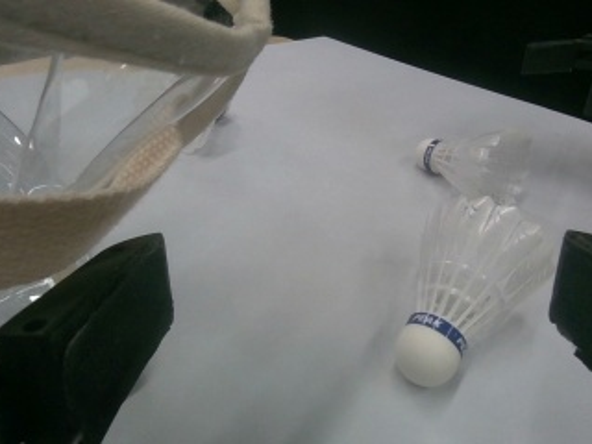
* **the point at 339,134 z distance from camera:** 35.6 cm.
* **depth of the point at 572,135:** 42.6 cm.
* **estimated depth of the point at 169,376:** 15.9 cm.
* **the point at 524,341 distance from the point at 496,285:** 5.1 cm.
* **Euclidean the point at 572,135–the point at 300,293:** 40.1 cm.
* **straight-line distance the point at 102,117 to the point at 169,376:** 24.5 cm.
* **the point at 524,341 depth estimate:** 19.1 cm.
* **greater camera distance (the point at 300,293, the point at 102,117):** The point at 102,117.
